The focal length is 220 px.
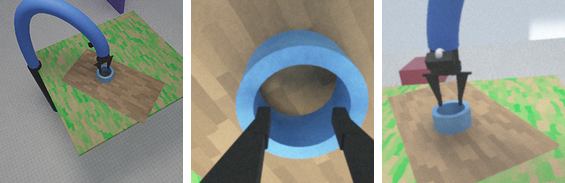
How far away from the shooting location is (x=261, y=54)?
16.2 cm

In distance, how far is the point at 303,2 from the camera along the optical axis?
6.99 inches

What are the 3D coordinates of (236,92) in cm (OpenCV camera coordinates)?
(-4.6, 0.1, 21.6)

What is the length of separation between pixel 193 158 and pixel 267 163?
3.46 inches

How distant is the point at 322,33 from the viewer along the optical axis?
0.622 feet

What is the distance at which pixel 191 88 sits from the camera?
0.698 feet

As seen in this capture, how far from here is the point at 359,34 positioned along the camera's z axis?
0.191m

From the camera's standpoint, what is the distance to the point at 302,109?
22.6cm

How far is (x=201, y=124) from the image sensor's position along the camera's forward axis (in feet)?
0.766

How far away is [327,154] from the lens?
257 mm

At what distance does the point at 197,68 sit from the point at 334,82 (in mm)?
131

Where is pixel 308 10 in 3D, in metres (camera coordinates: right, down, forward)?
(0.022, -0.067, 0.181)

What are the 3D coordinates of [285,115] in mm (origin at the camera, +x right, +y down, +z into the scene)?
(3, 25, 227)

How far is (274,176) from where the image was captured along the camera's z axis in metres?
0.273
